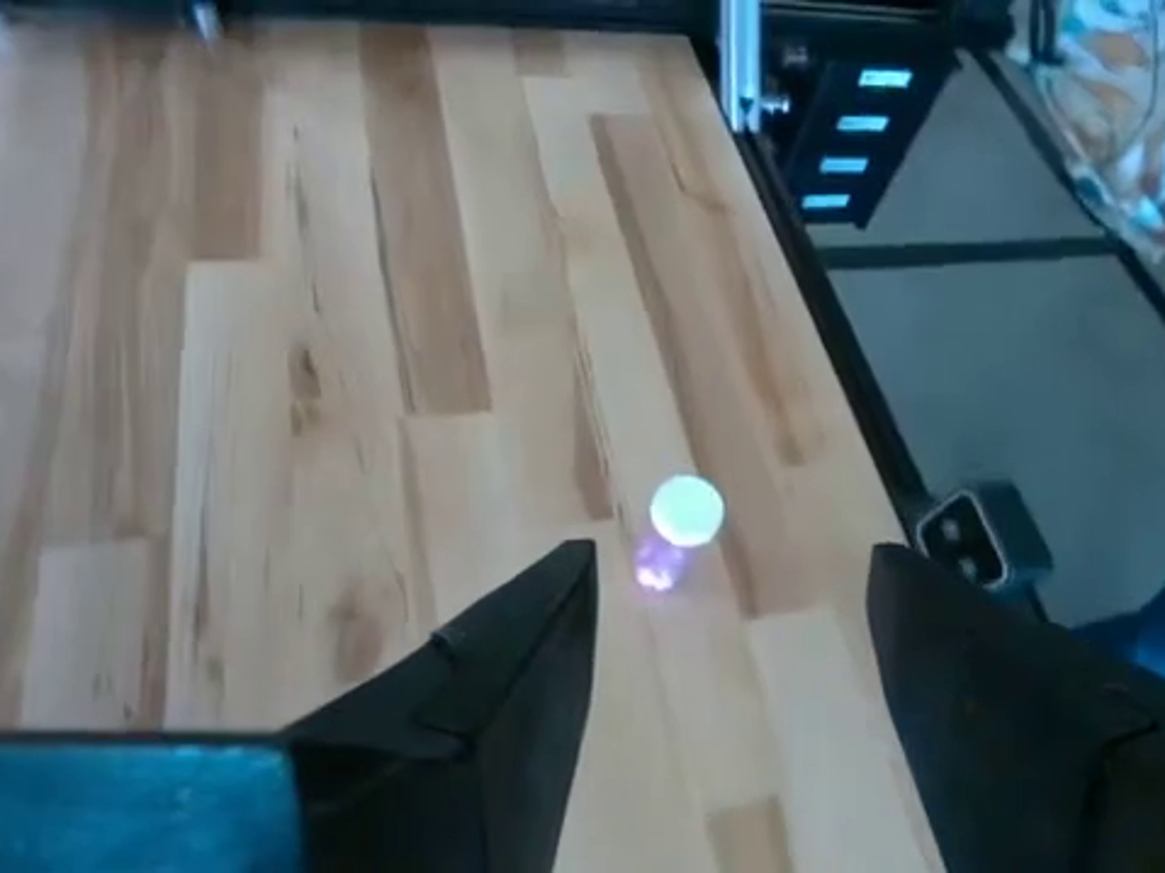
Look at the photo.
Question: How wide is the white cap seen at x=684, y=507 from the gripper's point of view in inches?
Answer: Measured across, the white cap seen at x=684, y=507 comes to 1.1 inches.

